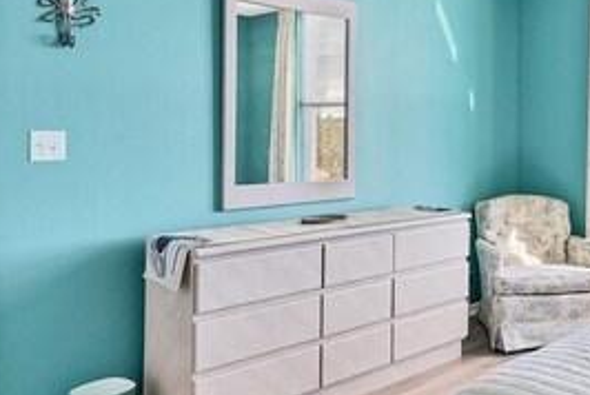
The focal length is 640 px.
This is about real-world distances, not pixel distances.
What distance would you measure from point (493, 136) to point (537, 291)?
1.32 metres

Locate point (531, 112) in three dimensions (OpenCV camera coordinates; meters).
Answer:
(1.74, -0.63, 4.43)

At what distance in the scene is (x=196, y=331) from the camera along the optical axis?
9.09 ft

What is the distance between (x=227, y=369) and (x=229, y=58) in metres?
1.44

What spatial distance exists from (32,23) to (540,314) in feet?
9.52

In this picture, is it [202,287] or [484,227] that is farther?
[484,227]

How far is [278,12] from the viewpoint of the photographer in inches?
134

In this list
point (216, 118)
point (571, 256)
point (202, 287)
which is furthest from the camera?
point (571, 256)

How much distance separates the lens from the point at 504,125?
4476 millimetres

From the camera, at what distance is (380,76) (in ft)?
12.6

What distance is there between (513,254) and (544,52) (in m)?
1.51

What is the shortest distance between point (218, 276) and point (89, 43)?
112cm

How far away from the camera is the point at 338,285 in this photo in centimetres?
316

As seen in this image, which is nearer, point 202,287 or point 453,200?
point 202,287

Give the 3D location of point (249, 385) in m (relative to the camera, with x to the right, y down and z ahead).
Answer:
(-0.16, 0.79, 2.91)

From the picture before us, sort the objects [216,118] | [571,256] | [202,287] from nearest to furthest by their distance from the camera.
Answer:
[202,287], [216,118], [571,256]

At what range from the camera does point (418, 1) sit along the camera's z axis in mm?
3953

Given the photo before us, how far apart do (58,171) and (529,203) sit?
2815 mm

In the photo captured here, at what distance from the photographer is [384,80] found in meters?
3.86

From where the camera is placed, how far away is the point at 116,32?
3004 millimetres

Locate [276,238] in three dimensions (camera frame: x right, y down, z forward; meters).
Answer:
(-0.06, 0.18, 2.96)

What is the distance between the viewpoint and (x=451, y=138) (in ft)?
13.8

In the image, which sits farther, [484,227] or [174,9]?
[484,227]
